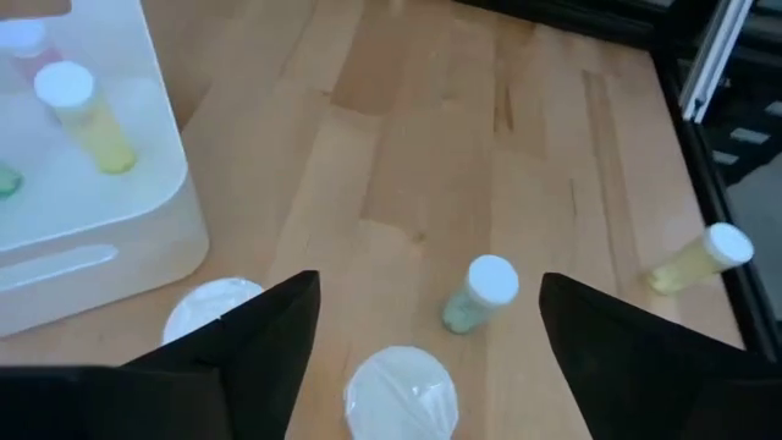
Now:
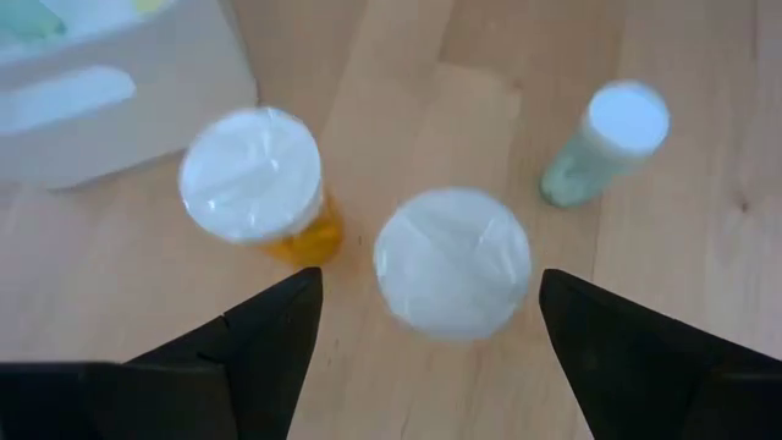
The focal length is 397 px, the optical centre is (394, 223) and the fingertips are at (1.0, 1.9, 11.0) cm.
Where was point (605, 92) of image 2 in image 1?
[479, 260]
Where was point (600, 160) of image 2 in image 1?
[479, 306]
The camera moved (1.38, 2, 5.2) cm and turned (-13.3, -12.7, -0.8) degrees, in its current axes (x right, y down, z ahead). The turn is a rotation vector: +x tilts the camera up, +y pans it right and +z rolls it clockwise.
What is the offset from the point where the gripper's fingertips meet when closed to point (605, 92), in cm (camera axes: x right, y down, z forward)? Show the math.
In image 1: (479, 260)
Lens distortion: small
Corrected for the turn = (479, 260) rotated by (13.3, 12.7, 0.8) degrees = (579, 168)
Parallax in y = 168 - 92 = 76 px
Pixels from centre = 168 - 223 = -55 px
Depth = (focal length * move down - pixels from centre * move ahead) / parallax = (397 * 2 - (-55) * 5.2) / 76 = (794 - (-286)) / 76 = 1080 / 76 = 14.2 cm
Right of the camera = (x - centre x) * depth / focal length = (605 - 394) * 14.2 / 397 = 7.5 cm
Down from the camera = (y - centre y) * depth / focal length = (92 - 223) * 14.2 / 397 = -4.7 cm
From the fingertips = (right, down, depth) - fingertips = (7.5, -4.7, 14.2) - (1.0, 1.9, 11.0) = (6.5, -6.6, 3.2) cm
If I closed now, would that point be between the fingertips? no
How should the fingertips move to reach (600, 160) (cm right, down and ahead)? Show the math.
In image 1: (479, 306)
Lens distortion: small
Corrected for the turn = (479, 306) rotated by (13.3, 12.7, 0.8) degrees = (574, 217)
Parallax in y = 217 - 160 = 57 px
Pixels from centre = 217 - 223 = -6 px
Depth = (focal length * move down - pixels from centre * move ahead) / parallax = (397 * 2 - (-6) * 5.2) / 57 = (794 - (-31.2)) / 57 = 825.2 / 57 = 14.5 cm
Right of the camera = (x - centre x) * depth / focal length = (600 - 394) * 14.5 / 397 = 7.5 cm
Down from the camera = (y - centre y) * depth / focal length = (160 - 223) * 14.5 / 397 = -2.3 cm
From the fingertips = (right, down, depth) - fingertips = (7.5, -2.3, 14.5) - (1.0, 1.9, 11.0) = (6.5, -4.2, 3.5) cm
If I closed now, would that point be between the fingertips? no
